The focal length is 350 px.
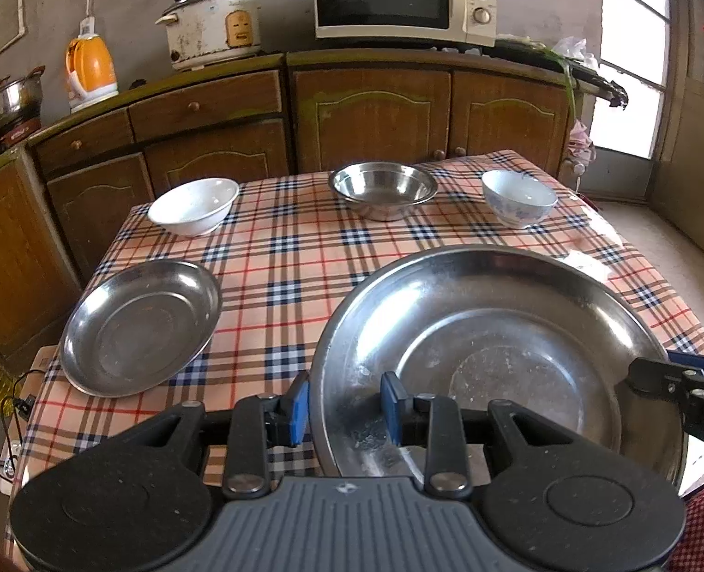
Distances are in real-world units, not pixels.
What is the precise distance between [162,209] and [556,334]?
21.84 inches

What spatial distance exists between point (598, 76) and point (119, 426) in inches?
51.37

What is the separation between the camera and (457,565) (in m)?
0.038

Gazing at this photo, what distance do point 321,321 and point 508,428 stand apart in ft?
0.958

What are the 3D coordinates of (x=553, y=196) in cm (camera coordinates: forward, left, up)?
(47.2, -32.1, 14.6)

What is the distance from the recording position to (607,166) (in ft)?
4.995

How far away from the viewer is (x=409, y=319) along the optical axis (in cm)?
19.5

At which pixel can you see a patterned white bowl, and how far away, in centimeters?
(519, 203), 44.1 centimeters

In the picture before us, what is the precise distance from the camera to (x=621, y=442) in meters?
0.134

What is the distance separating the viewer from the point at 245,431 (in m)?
0.079

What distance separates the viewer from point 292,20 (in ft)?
2.973

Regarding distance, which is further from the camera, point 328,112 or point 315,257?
point 328,112

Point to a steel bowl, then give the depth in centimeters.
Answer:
(382, 189), 55.8 centimeters

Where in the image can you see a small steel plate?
[137,328]

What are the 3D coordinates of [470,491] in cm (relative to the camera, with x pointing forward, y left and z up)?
(5.7, -2.4, -4.1)

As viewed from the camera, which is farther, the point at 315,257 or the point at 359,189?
the point at 359,189

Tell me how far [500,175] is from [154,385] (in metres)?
0.575

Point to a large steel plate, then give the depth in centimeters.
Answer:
(489, 356), 18.1 centimeters

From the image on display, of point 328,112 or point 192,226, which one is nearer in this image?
point 192,226

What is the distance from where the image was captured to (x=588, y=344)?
176 millimetres

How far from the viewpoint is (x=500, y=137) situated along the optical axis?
780mm
